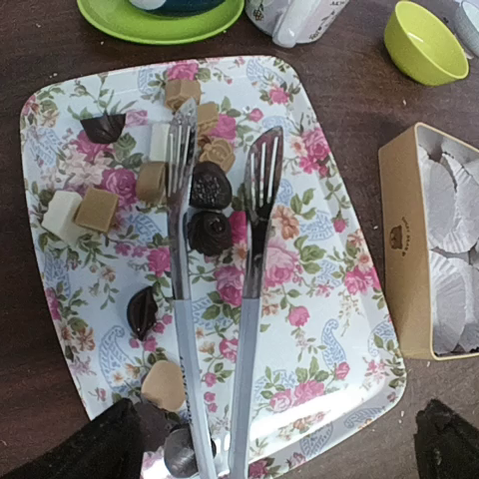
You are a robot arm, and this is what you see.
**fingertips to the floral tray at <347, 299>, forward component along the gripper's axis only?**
144 mm

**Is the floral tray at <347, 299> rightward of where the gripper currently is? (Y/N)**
Y

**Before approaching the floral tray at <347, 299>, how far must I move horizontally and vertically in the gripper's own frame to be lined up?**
50 mm to the right / 49 mm down

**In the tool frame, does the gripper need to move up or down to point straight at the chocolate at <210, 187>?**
up

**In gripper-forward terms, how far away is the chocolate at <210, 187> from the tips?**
131 mm

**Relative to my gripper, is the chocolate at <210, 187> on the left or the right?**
left

